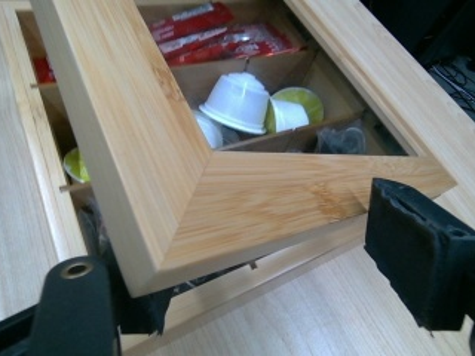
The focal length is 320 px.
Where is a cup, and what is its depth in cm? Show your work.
Position in the image: (235, 106)
Endpoints: (212, 91), (266, 109)
Apparent span = √((266 - 212)² + (109 - 91)²) = 57 px
Real span ≈ 4.0 cm
Depth = focal length × real span / apparent span = 320 × 4.0 / 57 = 22.5 cm
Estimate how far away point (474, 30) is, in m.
1.618
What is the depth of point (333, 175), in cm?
12.0
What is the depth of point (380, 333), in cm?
23.6
